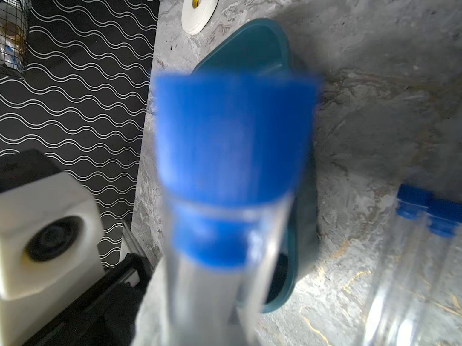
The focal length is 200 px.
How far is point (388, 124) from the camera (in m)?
0.154
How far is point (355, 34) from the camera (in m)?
0.176
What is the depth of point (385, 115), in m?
0.156
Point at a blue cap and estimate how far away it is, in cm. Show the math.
Pixel: (412, 196)
Edges: (406, 218), (416, 187)
Size in the image = √((416 − 406)² + (218 − 187)²) = 33 px
Real size ≈ 2.1 cm
Depth = focal length × real size ÷ size in the image = 200 × 2.1 ÷ 33 = 12.7 cm
